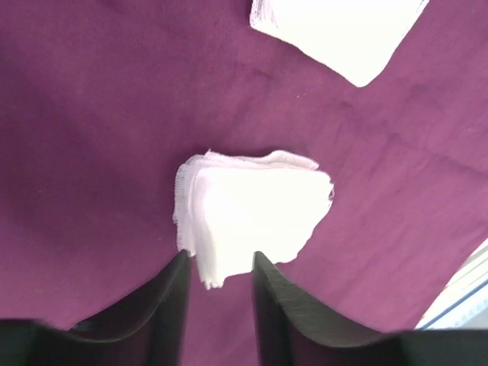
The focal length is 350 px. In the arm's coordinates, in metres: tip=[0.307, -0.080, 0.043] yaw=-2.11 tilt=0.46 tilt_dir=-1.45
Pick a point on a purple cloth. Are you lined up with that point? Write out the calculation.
Purple cloth: at (73, 102)
Where the gripper would land: (217, 255)
Error right in the picture ≈ -0.045 m
Error up in the picture ≈ 0.064 m
Picture right, in the arm's axes = (cos(yaw), sin(yaw)) = (cos(-2.11), sin(-2.11)) = (-0.513, -0.858)
Picture up, in the arm's axes = (-sin(yaw), cos(yaw)) = (0.858, -0.513)
Move = error right × picture right + error up × picture up = -0.045 × (-0.513, -0.858) + 0.064 × (0.858, -0.513) = (0.078, 0.006) m
New position = tip + move = (0.307, -0.080) + (0.078, 0.006) = (0.385, -0.074) m
Distance to move = √(0.078² + 0.006²) = 0.078 m
Lined up (within 0.02 m)? 0.078 ≥ 0.02, so no
